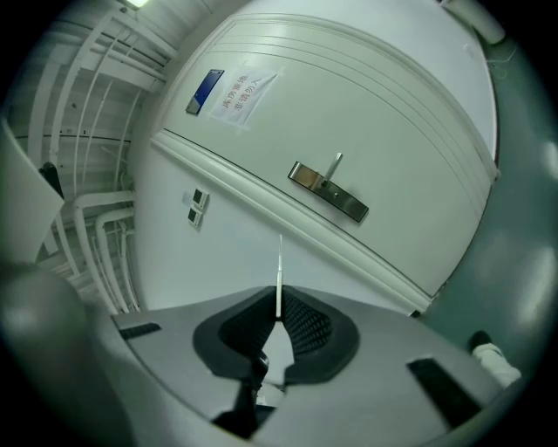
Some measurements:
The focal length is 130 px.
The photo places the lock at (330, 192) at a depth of 0.456 metres.
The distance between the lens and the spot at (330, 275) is 0.536 metres.
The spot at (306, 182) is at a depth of 0.465 metres.
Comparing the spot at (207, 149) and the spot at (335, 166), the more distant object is the spot at (207, 149).
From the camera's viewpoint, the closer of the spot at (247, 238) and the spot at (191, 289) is the spot at (247, 238).
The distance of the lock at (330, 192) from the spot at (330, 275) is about 0.355 metres.
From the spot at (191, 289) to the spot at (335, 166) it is 1.088 metres.
